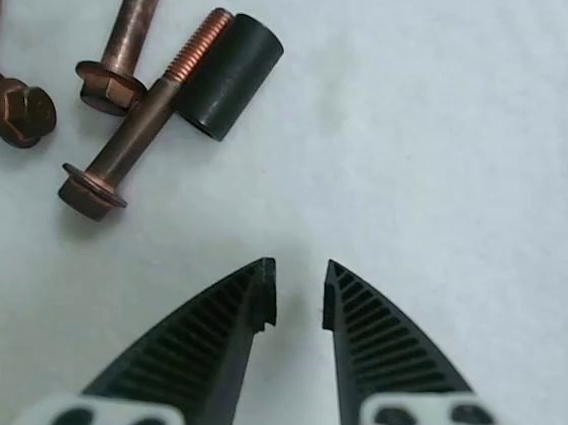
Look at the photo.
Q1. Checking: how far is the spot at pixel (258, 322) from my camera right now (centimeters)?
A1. Close to 12.0 cm.

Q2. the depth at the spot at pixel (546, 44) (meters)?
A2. Its depth is about 0.140 m.

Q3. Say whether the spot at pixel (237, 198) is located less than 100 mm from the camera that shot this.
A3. No.

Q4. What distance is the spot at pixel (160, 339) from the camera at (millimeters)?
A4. The depth is 98 mm.

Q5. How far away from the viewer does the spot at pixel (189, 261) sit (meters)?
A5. Close to 0.141 m.

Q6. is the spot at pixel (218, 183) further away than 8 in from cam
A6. No.

